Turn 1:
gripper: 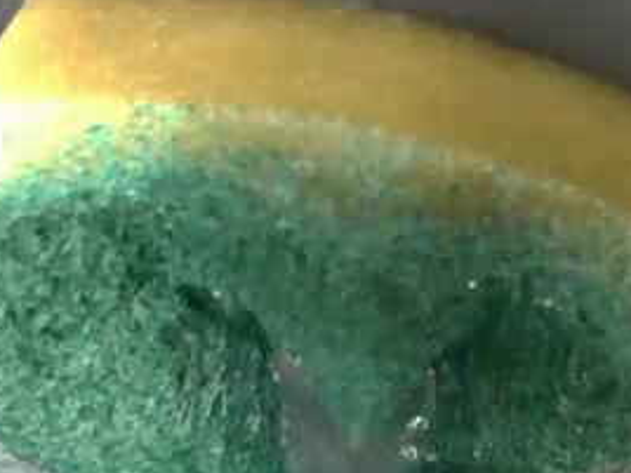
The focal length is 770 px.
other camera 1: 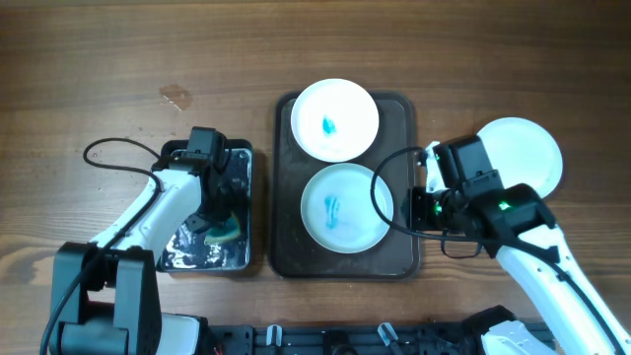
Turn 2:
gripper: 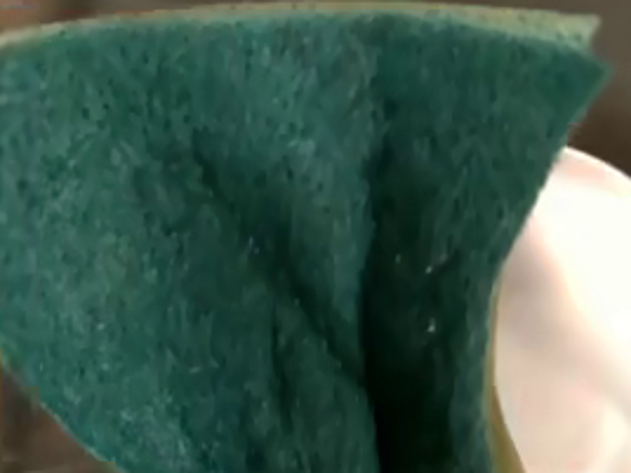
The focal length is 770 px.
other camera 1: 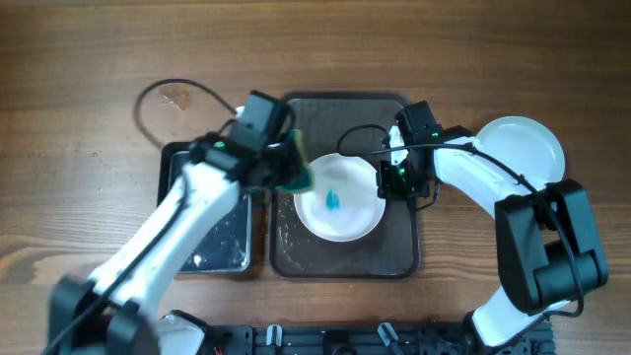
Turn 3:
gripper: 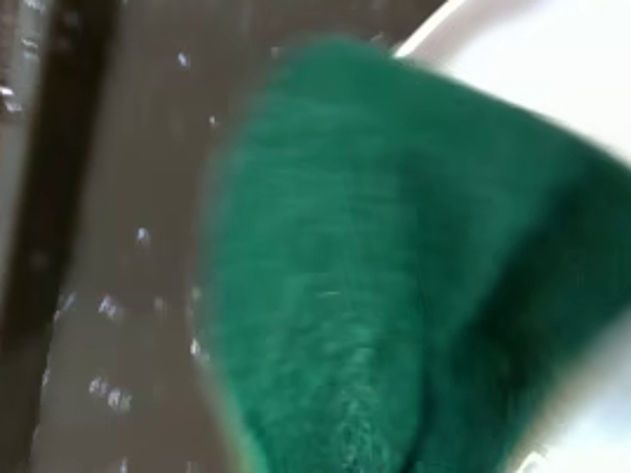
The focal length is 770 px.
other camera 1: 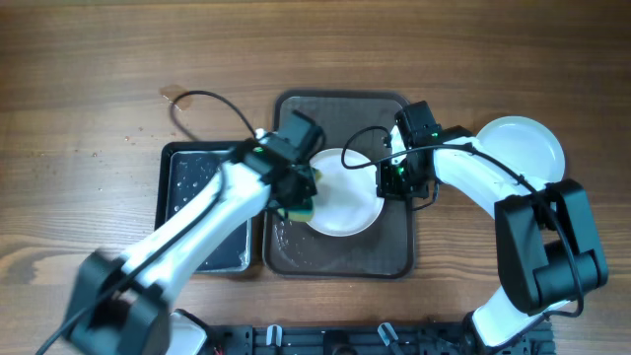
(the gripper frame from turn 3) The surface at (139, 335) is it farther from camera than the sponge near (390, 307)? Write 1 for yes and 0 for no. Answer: 1
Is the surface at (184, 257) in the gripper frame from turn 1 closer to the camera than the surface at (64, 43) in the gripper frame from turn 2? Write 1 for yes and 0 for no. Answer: 1
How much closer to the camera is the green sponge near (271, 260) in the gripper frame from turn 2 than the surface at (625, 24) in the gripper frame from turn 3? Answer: 7.1 centimetres
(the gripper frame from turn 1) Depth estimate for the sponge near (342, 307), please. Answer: around 7.2 centimetres
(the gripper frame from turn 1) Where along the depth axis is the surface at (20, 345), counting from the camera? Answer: around 7.8 centimetres
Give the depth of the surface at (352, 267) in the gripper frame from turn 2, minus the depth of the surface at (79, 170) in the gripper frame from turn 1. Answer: 2.3 centimetres
